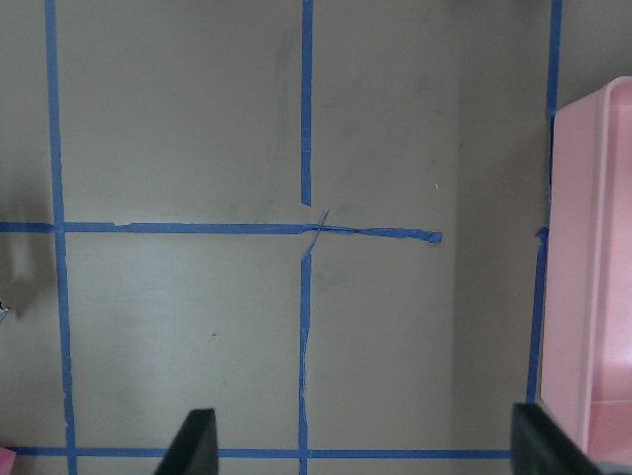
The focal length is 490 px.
<question>Q: distance between the point at [229, 269] and the point at [328, 82]?
A. 8.1 in
B. 14.6 in
C. 4.5 in
D. 2.5 in</question>
<answer>A.</answer>
<question>Tell me the distance from the viewpoint to the point at [50, 209].
A. 40.4 in
B. 18.8 in</question>
<answer>B.</answer>
<question>In three-dimensional space, how far apart are the point at [50, 209] and the point at [202, 257]?
A. 3.2 in
B. 6.1 in</question>
<answer>B.</answer>
<question>Quick one: depth of the point at [542, 370]?
A. 35.7 in
B. 19.4 in</question>
<answer>B.</answer>
<question>What's the depth of the point at [328, 82] in this frame?
A. 18.2 in
B. 12.7 in</question>
<answer>A.</answer>
